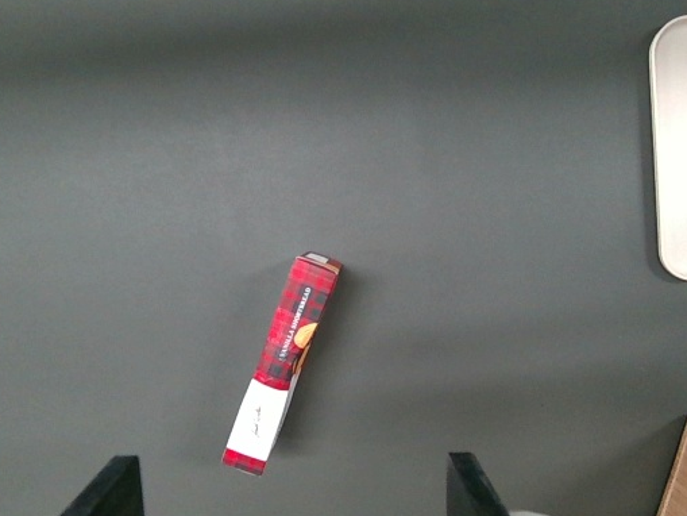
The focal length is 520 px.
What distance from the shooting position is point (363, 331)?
55.9 cm

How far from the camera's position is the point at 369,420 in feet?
1.854

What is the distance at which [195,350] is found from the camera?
562 millimetres

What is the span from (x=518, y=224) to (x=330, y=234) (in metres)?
0.197

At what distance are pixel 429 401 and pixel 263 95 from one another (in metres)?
0.369

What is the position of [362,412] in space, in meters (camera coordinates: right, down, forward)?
(0.020, 0.169, 0.564)

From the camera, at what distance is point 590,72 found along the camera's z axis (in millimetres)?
543

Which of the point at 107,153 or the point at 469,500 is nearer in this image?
the point at 469,500

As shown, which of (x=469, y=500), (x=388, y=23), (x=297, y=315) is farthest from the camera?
(x=388, y=23)

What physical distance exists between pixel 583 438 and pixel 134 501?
0.553 meters

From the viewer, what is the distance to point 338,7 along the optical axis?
54.0 cm

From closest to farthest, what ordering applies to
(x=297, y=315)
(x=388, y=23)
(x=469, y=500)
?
(x=469, y=500) < (x=297, y=315) < (x=388, y=23)

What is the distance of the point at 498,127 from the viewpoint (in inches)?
21.50

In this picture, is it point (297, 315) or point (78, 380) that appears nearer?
point (297, 315)

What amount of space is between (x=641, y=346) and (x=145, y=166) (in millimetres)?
560

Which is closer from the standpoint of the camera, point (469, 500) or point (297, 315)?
point (469, 500)

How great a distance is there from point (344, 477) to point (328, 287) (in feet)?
0.775

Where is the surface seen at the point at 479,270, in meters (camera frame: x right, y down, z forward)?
(0.143, 0.014, 0.554)

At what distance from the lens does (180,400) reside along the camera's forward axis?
0.566 metres

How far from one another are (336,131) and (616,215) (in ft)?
0.991

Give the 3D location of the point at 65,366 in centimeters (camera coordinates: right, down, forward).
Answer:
(-30.8, 12.1, 56.3)

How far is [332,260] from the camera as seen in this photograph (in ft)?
1.805

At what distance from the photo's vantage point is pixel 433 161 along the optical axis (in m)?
0.549
